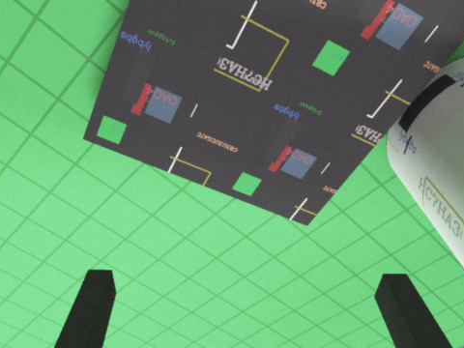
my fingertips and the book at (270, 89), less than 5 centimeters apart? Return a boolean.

False

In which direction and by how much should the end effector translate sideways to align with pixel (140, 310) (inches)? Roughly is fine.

2 inches to the left

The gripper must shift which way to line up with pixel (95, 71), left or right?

Left

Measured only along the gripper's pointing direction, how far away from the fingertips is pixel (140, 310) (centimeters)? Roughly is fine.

10 centimeters

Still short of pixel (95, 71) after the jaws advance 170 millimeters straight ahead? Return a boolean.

False

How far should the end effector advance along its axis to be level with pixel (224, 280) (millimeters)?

101 millimeters

